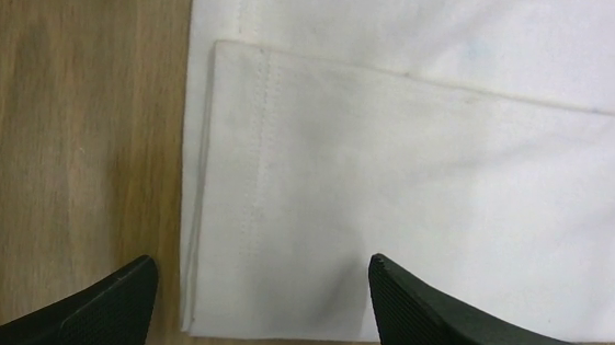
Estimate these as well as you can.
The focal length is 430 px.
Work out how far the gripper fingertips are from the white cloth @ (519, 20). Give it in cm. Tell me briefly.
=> About 12.9 centimeters straight-line.
